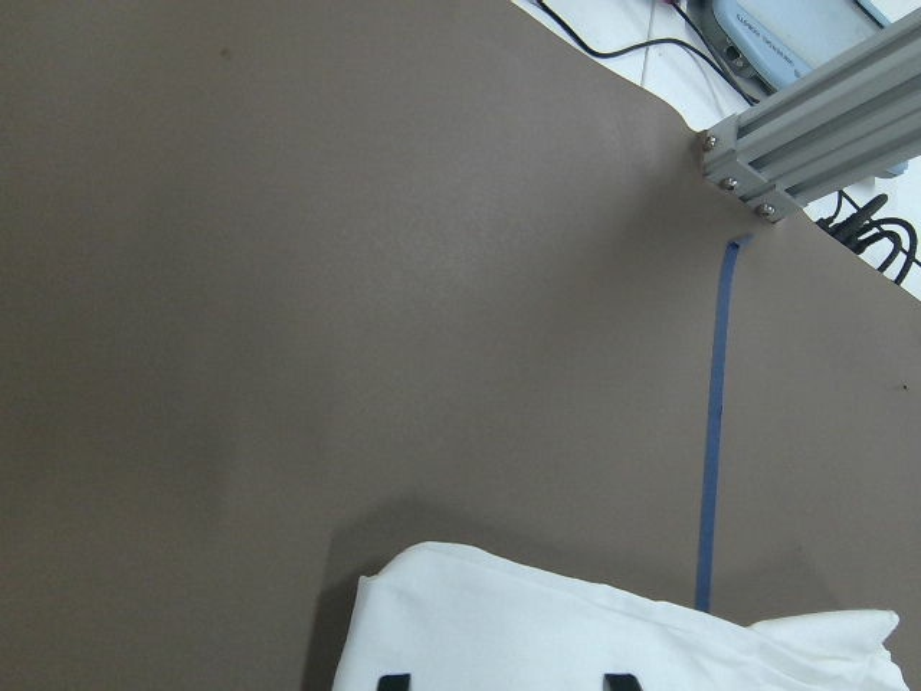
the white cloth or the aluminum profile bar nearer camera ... the white cloth
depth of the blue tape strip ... 13.3 inches
